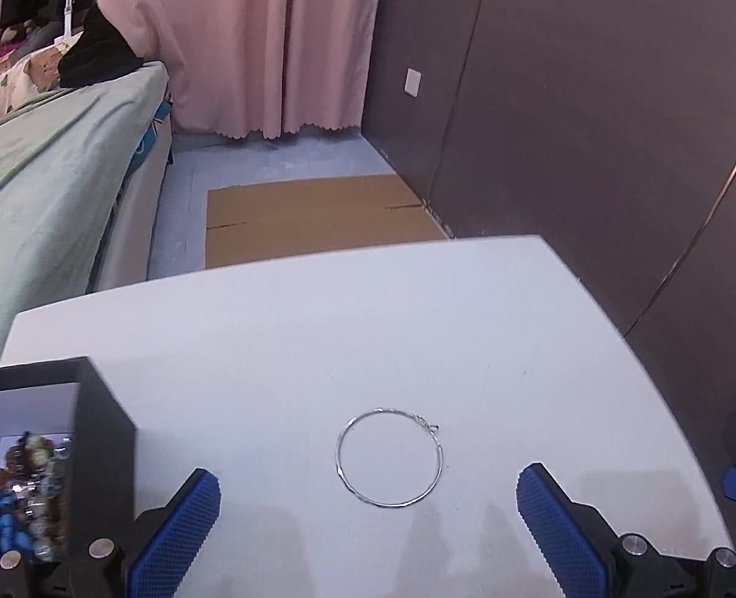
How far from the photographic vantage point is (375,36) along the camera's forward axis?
51.66 inches

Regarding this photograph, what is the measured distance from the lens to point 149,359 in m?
0.18

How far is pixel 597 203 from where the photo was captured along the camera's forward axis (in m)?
0.60

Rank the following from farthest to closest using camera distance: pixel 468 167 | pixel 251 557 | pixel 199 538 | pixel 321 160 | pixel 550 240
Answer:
pixel 321 160 → pixel 468 167 → pixel 550 240 → pixel 251 557 → pixel 199 538

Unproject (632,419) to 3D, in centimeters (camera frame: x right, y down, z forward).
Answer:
(17.2, 7.0, 19.2)

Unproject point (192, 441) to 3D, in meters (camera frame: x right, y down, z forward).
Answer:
(-0.085, 0.065, 0.157)

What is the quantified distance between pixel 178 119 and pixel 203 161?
0.24 m

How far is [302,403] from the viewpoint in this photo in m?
0.18

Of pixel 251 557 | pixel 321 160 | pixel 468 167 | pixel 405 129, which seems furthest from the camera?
pixel 321 160

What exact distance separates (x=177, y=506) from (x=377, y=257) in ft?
0.71

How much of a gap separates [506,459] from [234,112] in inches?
61.55

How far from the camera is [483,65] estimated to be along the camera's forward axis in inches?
31.67

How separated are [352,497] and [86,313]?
0.21 meters

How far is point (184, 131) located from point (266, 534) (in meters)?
1.65

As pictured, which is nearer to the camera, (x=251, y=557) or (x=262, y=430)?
(x=251, y=557)

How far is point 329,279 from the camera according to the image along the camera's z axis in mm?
246

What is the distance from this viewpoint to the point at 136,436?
152 millimetres

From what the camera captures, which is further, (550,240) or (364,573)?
(550,240)

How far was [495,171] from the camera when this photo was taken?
86.4 cm

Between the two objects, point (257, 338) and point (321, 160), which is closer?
point (257, 338)

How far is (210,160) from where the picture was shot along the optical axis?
1.36 meters

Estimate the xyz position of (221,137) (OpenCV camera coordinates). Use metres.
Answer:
(-0.624, -0.724, 1.454)

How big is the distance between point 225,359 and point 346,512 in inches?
4.06
